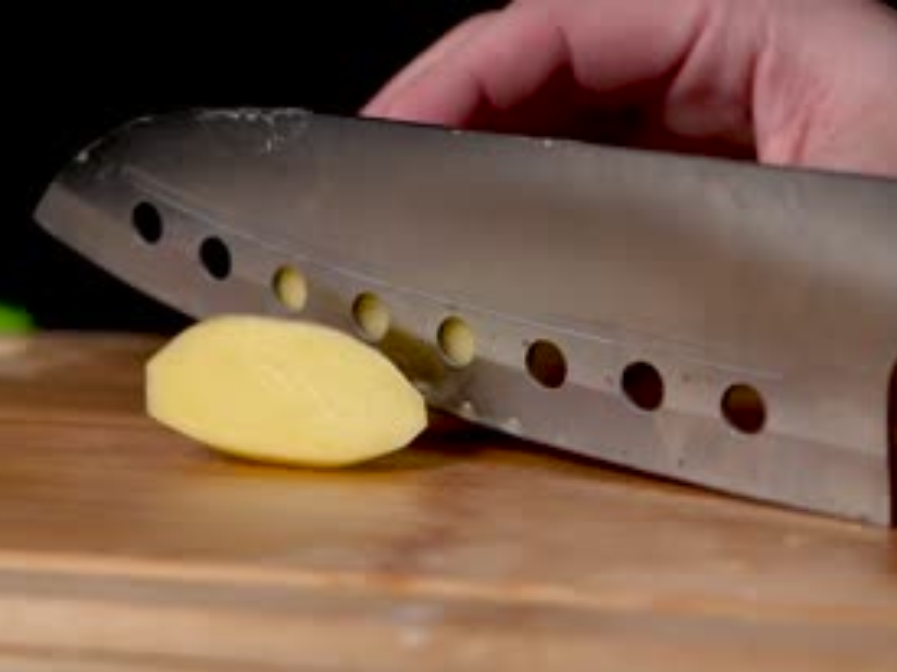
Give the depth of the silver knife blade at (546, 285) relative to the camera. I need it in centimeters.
53.0 cm or so.
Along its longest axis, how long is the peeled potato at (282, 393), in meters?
I'd say 0.048 m.
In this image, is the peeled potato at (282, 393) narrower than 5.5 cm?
Yes
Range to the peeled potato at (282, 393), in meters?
0.528 m or so.
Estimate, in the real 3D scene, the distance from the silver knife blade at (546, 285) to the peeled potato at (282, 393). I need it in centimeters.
It comes to 4.9 cm.
